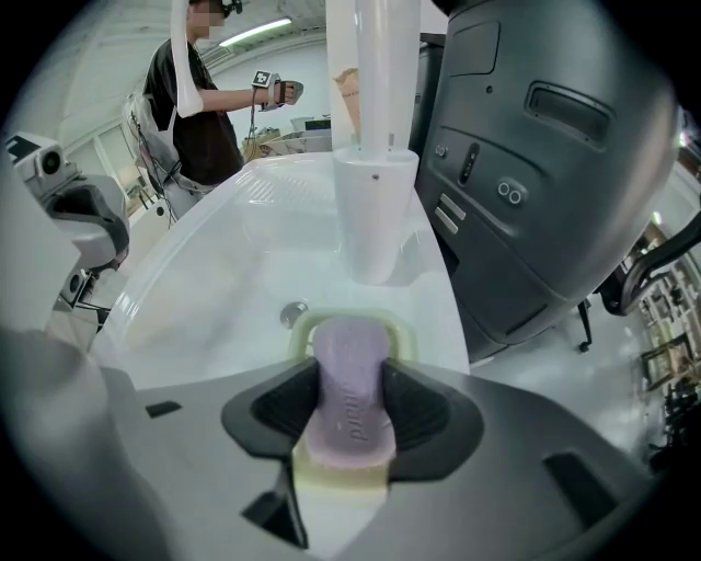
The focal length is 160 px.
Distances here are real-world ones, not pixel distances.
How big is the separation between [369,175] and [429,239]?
11.1cm

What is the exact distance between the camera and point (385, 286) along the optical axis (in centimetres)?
14.7

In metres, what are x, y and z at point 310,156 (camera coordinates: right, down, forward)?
(-0.117, -0.356, 0.416)

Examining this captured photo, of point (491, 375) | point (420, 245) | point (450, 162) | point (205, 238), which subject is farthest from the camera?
point (491, 375)

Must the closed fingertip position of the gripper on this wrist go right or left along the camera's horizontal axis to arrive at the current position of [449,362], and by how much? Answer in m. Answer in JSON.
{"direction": "right", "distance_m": 0.073}

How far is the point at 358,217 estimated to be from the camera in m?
0.106

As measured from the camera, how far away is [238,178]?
36.4 centimetres

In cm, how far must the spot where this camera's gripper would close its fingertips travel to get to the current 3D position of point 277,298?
25.9

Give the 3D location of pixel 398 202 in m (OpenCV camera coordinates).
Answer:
(0.029, -0.046, 0.094)

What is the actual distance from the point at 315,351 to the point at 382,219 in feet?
0.309

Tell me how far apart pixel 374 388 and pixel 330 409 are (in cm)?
3.2

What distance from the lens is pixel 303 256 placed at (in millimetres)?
367

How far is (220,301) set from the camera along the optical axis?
279 millimetres

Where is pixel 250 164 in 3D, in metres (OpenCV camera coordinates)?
(-0.313, -0.352, 0.412)

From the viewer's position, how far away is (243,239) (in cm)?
33.9

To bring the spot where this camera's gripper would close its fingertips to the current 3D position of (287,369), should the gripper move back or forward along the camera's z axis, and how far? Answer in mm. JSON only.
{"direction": "back", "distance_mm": 28}

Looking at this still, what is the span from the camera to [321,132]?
81.7 centimetres

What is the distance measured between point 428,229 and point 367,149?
12.8 cm

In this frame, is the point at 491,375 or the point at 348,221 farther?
the point at 491,375

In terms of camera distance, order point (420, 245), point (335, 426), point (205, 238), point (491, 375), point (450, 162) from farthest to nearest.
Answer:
point (491, 375) > point (450, 162) > point (205, 238) > point (420, 245) > point (335, 426)

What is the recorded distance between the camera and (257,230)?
0.360 m

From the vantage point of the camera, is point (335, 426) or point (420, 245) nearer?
point (335, 426)

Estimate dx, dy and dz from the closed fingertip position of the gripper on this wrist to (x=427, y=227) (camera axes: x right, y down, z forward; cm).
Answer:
(9.5, -11.0, 6.7)

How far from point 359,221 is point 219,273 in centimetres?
32.6

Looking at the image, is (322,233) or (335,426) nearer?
(335,426)

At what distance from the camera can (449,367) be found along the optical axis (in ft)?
0.299
